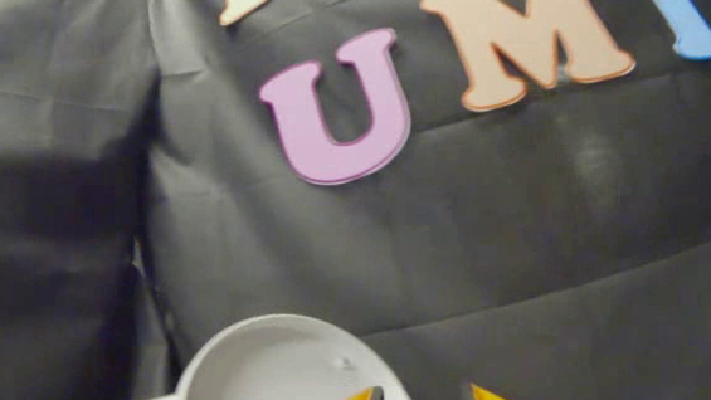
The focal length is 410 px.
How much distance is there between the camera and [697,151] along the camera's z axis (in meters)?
0.51

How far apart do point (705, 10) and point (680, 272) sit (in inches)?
24.05

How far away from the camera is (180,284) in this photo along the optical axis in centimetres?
82.1

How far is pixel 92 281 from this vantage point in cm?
66.0

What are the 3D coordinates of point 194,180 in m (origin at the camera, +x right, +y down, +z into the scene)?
(-0.356, -0.054, 0.860)

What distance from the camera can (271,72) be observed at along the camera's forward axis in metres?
0.84

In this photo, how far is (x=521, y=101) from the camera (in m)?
0.63

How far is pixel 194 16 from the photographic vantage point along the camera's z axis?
3.122 feet

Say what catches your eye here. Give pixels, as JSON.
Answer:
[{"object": "white toilet lid", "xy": [264, 385]}]

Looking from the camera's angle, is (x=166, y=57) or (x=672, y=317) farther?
(x=166, y=57)

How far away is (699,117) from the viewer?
1.672 feet

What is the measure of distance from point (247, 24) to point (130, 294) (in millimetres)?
734

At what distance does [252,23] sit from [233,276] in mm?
649

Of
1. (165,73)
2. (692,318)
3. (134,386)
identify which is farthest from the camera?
(165,73)

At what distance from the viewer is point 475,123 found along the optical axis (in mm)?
654

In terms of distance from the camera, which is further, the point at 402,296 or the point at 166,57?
the point at 166,57

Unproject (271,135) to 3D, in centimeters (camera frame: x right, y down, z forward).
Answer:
(-17.4, -15.1, 82.0)

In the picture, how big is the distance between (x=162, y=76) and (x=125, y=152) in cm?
26.5
